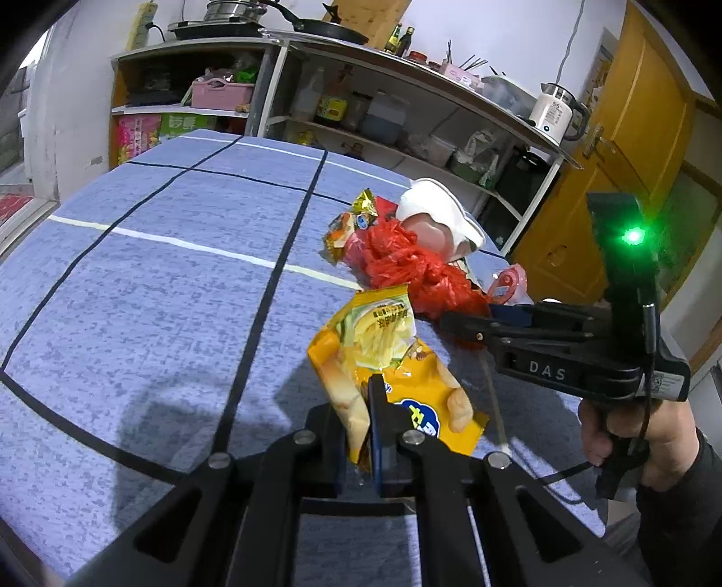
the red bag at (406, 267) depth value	18.6 centimeters.
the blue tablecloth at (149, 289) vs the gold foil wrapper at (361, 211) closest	The blue tablecloth.
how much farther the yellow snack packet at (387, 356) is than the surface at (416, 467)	7.8 centimeters.
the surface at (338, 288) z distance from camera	20.4 centimeters.
